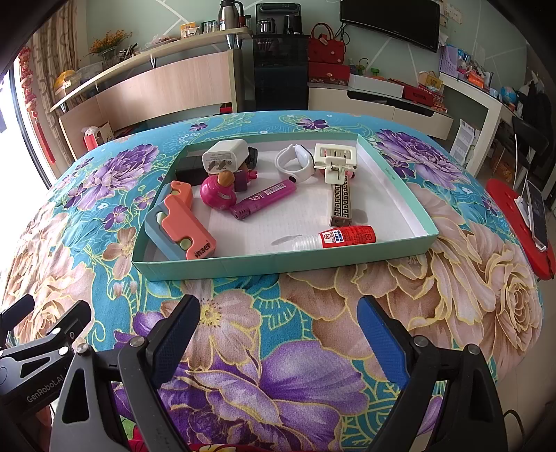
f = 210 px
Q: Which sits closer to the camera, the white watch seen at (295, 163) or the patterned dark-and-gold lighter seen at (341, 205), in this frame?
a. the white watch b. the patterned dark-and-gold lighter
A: b. the patterned dark-and-gold lighter
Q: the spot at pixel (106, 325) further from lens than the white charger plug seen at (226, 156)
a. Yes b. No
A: b. No
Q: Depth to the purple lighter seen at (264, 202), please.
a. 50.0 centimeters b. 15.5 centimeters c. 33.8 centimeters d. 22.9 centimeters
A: d. 22.9 centimeters
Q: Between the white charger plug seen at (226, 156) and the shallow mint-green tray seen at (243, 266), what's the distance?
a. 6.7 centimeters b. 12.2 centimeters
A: b. 12.2 centimeters
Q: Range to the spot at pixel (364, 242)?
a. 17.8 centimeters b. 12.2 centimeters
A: a. 17.8 centimeters
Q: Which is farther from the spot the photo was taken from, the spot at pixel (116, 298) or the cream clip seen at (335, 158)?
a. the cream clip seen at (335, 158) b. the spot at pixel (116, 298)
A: a. the cream clip seen at (335, 158)
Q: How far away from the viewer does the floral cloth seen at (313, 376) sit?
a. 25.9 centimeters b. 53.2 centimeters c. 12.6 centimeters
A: c. 12.6 centimeters
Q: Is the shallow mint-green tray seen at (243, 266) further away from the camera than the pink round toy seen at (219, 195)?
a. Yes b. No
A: b. No
